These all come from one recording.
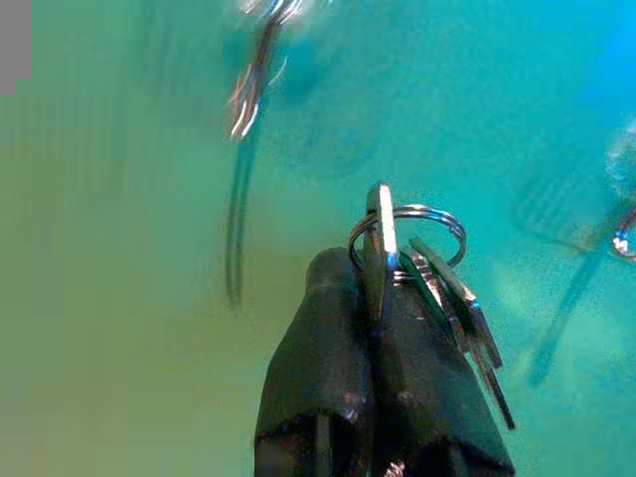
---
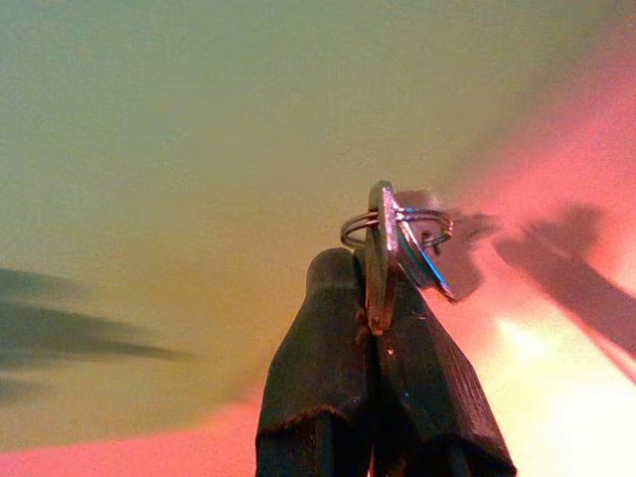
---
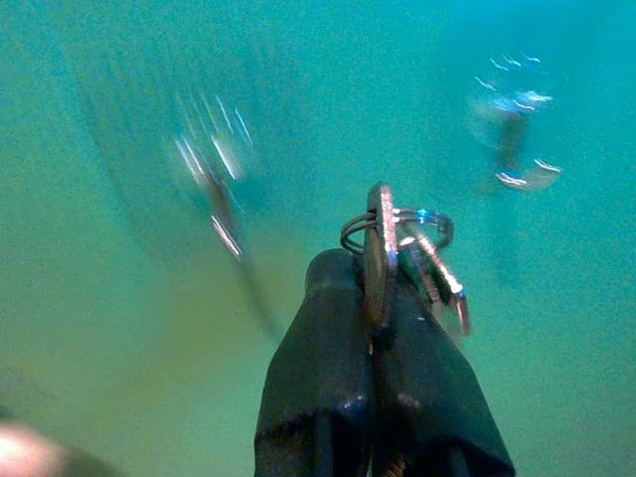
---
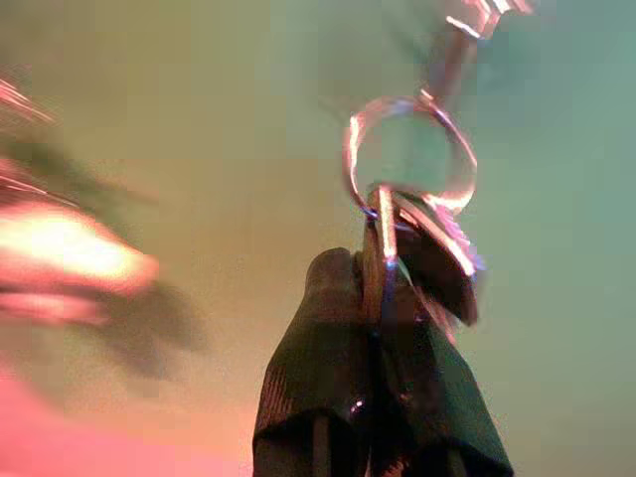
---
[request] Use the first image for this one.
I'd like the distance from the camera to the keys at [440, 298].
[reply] It's about 7.9 centimetres away.
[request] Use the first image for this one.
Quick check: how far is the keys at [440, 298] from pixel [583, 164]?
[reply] Looks like 7.3 centimetres.
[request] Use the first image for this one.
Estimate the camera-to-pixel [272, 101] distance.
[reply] 11.8 centimetres or so.
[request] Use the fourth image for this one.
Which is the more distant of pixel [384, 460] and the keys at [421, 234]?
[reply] Looks like the keys at [421, 234].
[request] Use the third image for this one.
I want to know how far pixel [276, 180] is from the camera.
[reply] The camera is 13.8 centimetres from pixel [276, 180].
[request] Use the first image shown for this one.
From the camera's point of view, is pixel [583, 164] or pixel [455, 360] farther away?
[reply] The more distant is pixel [583, 164].
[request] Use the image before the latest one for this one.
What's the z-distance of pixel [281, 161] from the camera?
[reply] Depth: 13.5 centimetres.
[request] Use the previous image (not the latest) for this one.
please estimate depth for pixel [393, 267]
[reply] Roughly 7.0 centimetres from the viewpoint.
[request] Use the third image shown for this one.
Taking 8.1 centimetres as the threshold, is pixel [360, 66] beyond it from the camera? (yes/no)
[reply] yes
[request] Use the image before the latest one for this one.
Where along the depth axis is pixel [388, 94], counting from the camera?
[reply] About 12.6 centimetres from the camera.
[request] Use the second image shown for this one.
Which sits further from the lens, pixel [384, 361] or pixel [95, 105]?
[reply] Pixel [95, 105] is more distant.
